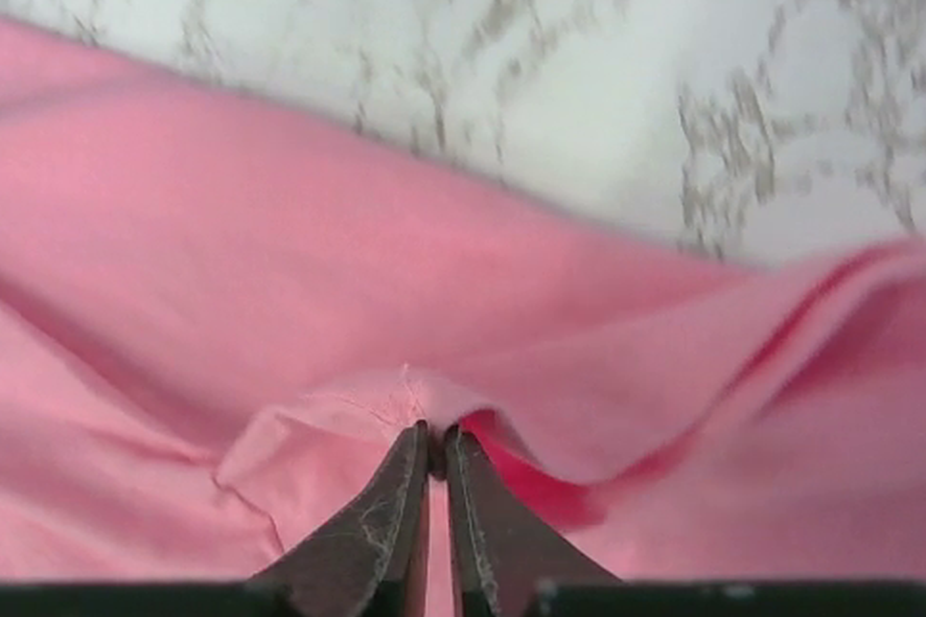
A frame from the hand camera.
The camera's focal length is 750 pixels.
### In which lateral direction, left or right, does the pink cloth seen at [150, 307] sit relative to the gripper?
left

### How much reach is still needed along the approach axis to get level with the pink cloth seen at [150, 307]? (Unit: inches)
3.7 in

